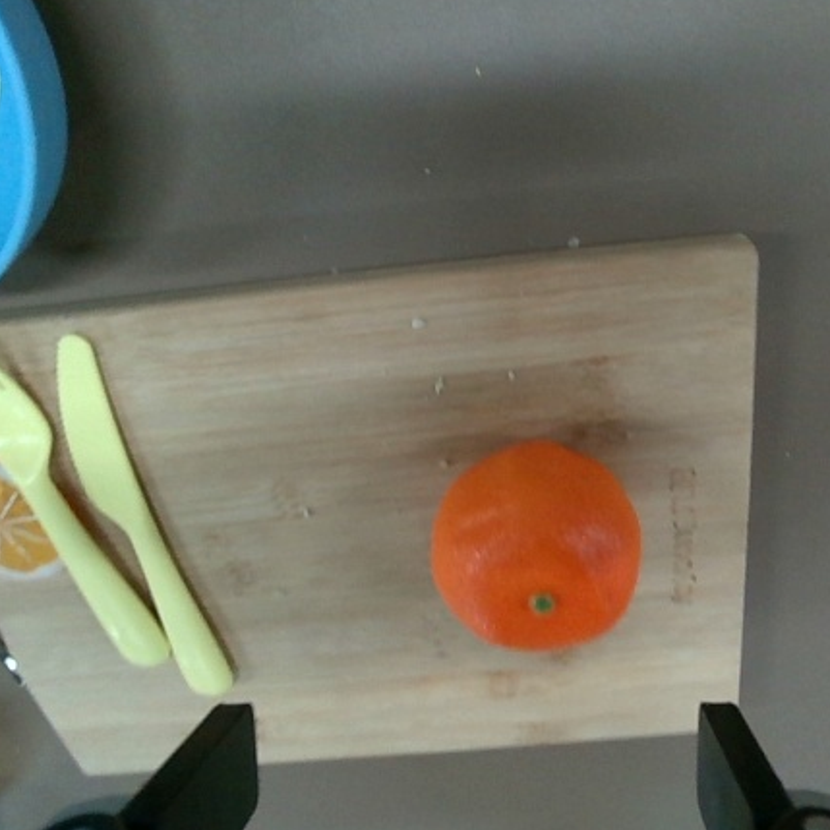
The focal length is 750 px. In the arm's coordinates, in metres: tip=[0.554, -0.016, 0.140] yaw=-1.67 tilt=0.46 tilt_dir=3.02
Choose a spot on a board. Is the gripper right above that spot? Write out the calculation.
Board: at (329, 409)
Where the gripper would land: (496, 461)
Error right in the picture ≈ -0.061 m
Error up in the picture ≈ 0.007 m
Picture right, in the arm's axes = (cos(yaw), sin(yaw)) = (cos(-1.67), sin(-1.67)) = (-0.099, -0.995)
Picture up, in the arm's axes = (-sin(yaw), cos(yaw)) = (0.995, -0.099)
Move = error right × picture right + error up × picture up = -0.061 × (-0.099, -0.995) + 0.007 × (0.995, -0.099) = (0.013, 0.060) m
New position = tip + move = (0.554, -0.016) + (0.013, 0.060) = (0.567, 0.044) m
Distance to move = √(0.013² + 0.060²) = 0.061 m
Lined up (within 0.02 m)? 0.061 ≥ 0.02, so no
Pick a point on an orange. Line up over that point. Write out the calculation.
Orange: at (538, 546)
Where the gripper would land: (496, 461)
Error right in the picture ≈ 0.013 m
Error up in the picture ≈ -0.013 m
Picture right, in the arm's axes = (cos(yaw), sin(yaw)) = (cos(-1.67), sin(-1.67)) = (-0.099, -0.995)
Picture up, in the arm's axes = (-sin(yaw), cos(yaw)) = (0.995, -0.099)
Move = error right × picture right + error up × picture up = 0.013 × (-0.099, -0.995) + (-0.013) × (0.995, -0.099) = (-0.014, -0.012) m
New position = tip + move = (0.554, -0.016) + (-0.014, -0.012) = (0.540, -0.028) m
Distance to move = √((-0.014)² + (-0.012)²) = 0.018 m
Already lined up (within 0.02 m)? 0.018 < 0.02, so yes
